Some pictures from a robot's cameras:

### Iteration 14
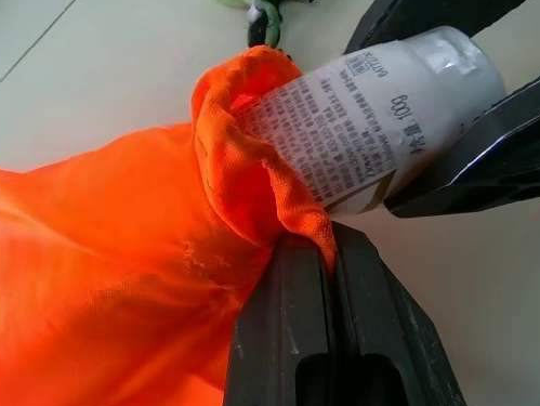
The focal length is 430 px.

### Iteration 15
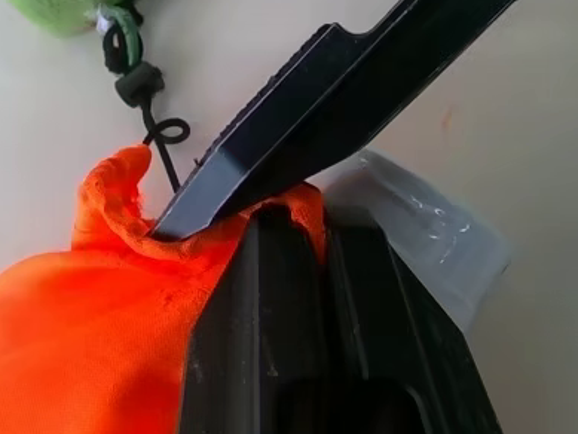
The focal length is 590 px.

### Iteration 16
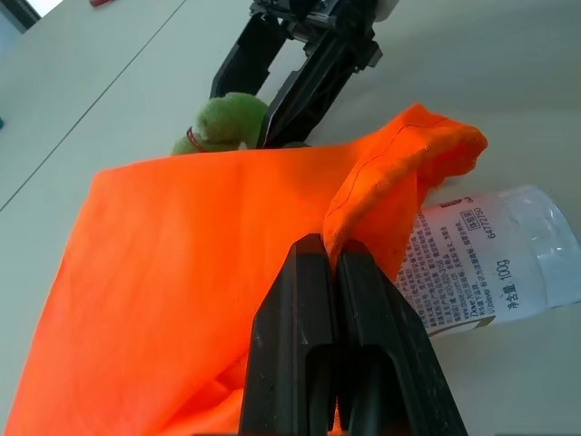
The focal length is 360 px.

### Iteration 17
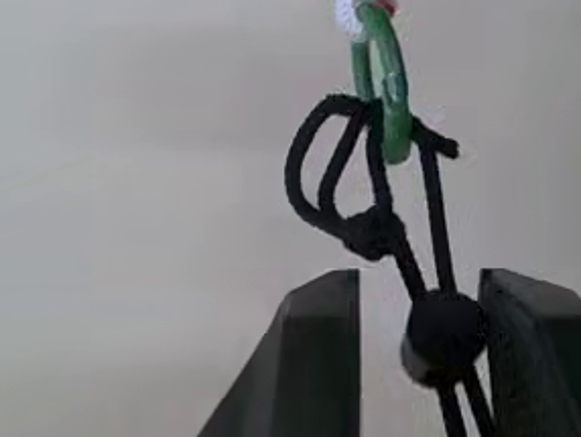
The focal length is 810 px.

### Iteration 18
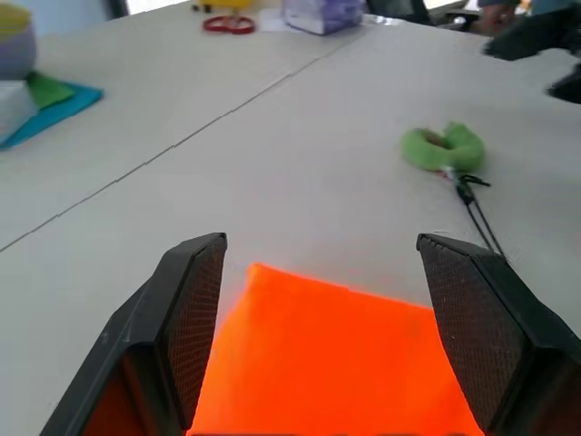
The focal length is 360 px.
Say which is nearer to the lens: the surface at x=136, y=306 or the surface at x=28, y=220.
The surface at x=136, y=306
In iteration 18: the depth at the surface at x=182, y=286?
70 millimetres
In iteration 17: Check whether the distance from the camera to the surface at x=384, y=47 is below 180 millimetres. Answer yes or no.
Yes
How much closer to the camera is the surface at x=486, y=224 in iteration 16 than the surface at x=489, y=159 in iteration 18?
197 millimetres
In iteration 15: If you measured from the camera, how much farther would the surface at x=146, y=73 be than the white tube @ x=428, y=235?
79 millimetres
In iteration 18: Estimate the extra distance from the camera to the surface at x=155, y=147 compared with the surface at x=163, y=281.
253 millimetres
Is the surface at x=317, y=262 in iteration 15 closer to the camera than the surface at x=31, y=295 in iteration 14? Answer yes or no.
Yes
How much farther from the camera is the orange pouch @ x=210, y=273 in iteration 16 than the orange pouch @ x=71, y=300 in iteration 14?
20 millimetres
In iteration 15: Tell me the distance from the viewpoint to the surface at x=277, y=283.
72 millimetres
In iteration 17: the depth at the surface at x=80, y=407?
131 millimetres
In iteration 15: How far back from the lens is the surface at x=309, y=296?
72 millimetres
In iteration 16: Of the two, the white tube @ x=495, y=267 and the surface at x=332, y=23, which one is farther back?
The surface at x=332, y=23
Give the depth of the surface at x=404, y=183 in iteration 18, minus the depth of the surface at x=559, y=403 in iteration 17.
218 millimetres
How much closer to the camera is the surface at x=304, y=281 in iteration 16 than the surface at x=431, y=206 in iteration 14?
24 millimetres
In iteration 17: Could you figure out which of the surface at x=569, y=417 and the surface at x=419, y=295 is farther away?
The surface at x=419, y=295
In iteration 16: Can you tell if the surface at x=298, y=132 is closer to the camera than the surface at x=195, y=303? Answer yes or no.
No
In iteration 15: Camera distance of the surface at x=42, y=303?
121 millimetres
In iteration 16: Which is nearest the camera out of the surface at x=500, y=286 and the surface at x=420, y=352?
The surface at x=420, y=352
